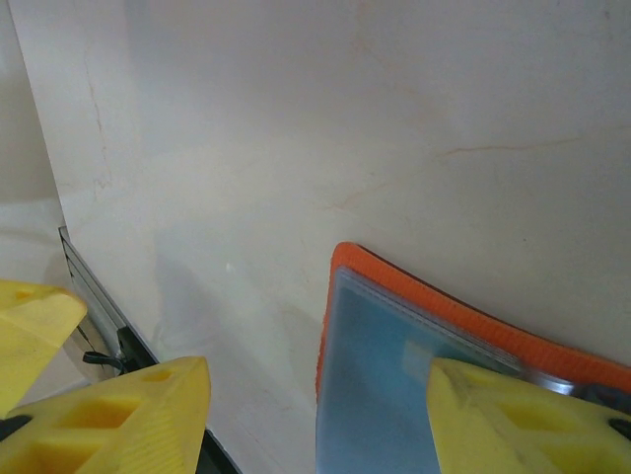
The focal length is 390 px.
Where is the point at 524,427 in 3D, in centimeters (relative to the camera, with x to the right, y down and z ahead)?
(4.0, 3.6, 7.3)

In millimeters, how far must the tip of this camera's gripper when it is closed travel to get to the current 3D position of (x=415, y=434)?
41

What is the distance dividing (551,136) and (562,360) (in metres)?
0.046

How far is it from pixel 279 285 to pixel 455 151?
0.092m

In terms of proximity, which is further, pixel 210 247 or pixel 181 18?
pixel 210 247

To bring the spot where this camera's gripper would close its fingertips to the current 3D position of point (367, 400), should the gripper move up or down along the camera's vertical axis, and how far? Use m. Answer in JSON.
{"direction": "down", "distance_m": 0.018}

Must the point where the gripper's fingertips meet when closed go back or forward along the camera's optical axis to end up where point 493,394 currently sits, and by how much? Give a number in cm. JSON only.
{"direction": "back", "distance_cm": 2.2}

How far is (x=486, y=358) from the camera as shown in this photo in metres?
0.088

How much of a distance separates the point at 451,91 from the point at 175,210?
16.9 cm

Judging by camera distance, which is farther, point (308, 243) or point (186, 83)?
point (186, 83)

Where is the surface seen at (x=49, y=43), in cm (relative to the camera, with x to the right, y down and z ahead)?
(-20.6, -15.1, 30.0)

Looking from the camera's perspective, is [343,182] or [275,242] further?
[275,242]

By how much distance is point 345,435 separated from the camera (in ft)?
0.452

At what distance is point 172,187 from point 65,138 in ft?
0.717

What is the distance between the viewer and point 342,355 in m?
0.126

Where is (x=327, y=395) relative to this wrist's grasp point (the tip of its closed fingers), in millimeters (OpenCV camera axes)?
(4, 23, 44)

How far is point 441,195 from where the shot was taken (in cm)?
9.3

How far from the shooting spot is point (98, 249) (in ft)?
1.260

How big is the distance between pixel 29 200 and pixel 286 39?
49.1 centimetres

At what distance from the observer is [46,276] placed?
1.690ft

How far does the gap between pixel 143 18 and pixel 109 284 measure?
296 millimetres

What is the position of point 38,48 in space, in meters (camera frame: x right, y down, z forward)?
(-0.234, -0.160, 0.327)

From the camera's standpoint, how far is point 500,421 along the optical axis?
64 mm

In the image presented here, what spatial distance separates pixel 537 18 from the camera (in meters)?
0.069

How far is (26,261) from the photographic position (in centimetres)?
49.1

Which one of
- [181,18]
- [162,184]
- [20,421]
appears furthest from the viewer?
[162,184]

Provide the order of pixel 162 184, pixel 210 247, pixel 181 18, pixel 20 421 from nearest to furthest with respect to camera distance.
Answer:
1. pixel 20 421
2. pixel 181 18
3. pixel 210 247
4. pixel 162 184
